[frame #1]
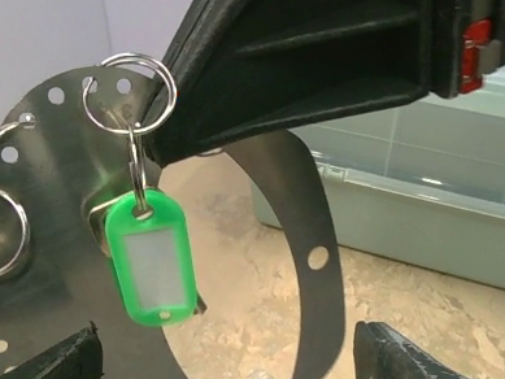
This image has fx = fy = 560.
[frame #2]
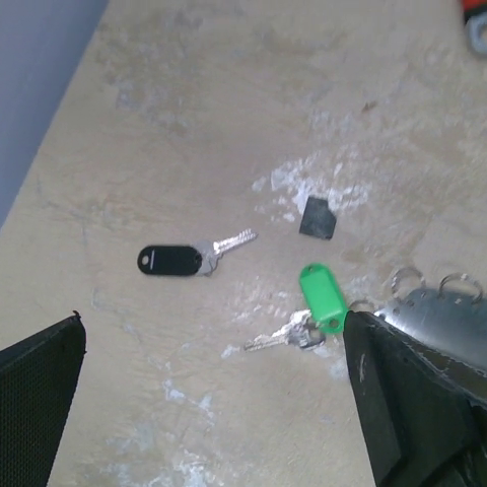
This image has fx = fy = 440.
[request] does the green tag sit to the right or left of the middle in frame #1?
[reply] left
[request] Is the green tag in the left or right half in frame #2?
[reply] right
